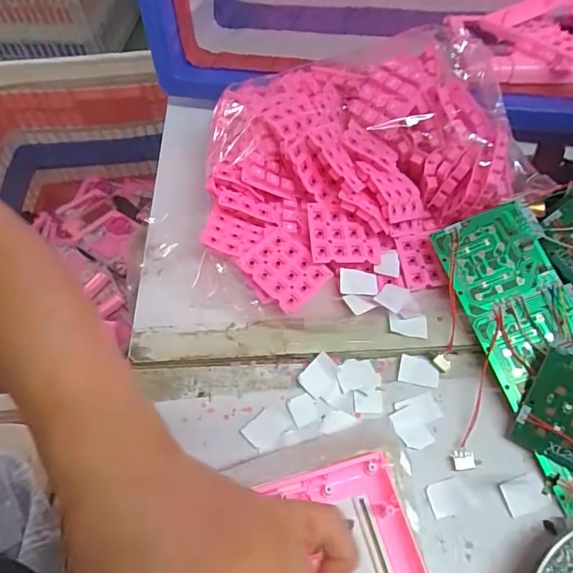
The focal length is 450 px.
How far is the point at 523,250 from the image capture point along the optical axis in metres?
0.331

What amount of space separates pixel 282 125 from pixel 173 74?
7.30 inches

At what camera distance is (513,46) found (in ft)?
1.493

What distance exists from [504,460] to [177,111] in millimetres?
475

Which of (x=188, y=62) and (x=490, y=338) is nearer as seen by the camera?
(x=490, y=338)

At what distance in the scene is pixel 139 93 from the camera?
108.6 centimetres

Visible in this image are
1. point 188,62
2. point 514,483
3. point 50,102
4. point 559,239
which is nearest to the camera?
point 514,483

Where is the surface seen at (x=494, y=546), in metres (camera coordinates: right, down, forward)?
(0.127, 0.159, 0.276)

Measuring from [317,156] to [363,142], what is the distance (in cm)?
4.5

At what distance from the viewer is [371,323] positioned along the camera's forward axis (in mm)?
347

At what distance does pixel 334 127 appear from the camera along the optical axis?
1.197 ft

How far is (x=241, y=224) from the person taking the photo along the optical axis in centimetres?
38.4

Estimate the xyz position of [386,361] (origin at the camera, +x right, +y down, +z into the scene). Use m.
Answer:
(0.077, 0.057, 0.344)

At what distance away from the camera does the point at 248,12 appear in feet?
1.908

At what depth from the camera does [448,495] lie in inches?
11.48

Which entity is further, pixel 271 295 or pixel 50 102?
pixel 50 102

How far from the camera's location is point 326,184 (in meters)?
0.372

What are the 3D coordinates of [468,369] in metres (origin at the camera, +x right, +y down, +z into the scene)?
(0.136, 0.062, 0.335)

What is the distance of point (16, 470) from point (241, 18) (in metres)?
0.551

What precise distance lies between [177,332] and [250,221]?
111 mm

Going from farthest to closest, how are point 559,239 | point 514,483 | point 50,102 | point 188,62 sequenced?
point 50,102, point 188,62, point 559,239, point 514,483

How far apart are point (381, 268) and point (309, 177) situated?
9.5 centimetres

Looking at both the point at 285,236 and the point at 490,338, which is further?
the point at 285,236
